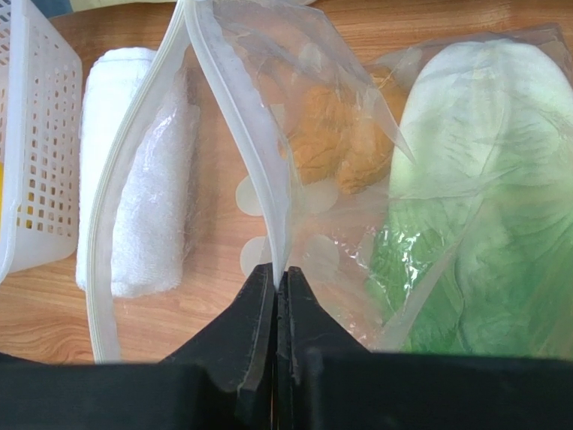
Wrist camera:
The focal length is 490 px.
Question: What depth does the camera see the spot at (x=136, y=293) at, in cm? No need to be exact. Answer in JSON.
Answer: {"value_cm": 34}

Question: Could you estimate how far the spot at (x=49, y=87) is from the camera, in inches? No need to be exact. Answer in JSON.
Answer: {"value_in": 15}

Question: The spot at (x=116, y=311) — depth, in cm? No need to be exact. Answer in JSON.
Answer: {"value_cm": 41}

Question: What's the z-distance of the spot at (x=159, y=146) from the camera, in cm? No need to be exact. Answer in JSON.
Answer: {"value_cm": 35}

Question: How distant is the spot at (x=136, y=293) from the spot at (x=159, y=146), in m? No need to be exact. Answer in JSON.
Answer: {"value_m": 0.11}

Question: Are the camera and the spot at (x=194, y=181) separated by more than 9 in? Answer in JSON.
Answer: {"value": true}

